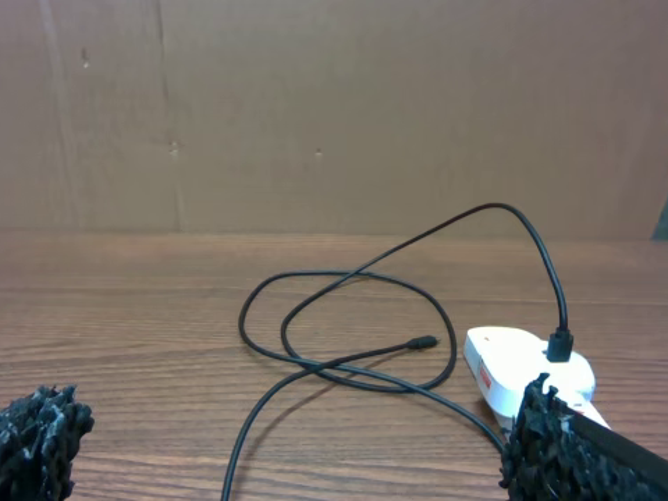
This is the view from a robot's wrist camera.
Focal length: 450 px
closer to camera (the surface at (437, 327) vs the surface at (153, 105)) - The surface at (437, 327)
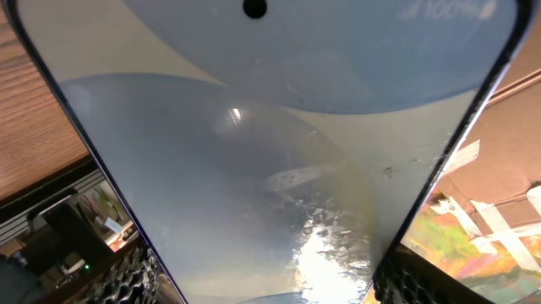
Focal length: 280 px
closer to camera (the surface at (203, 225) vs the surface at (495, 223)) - The surface at (203, 225)
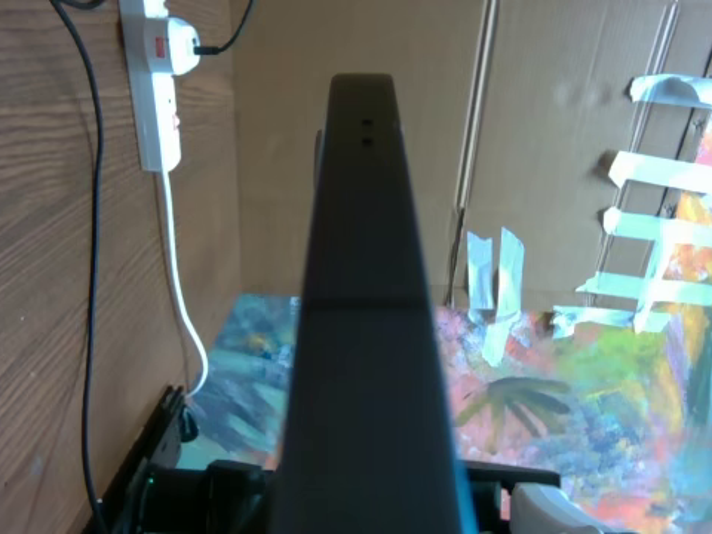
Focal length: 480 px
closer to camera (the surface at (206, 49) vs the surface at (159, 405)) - The surface at (206, 49)
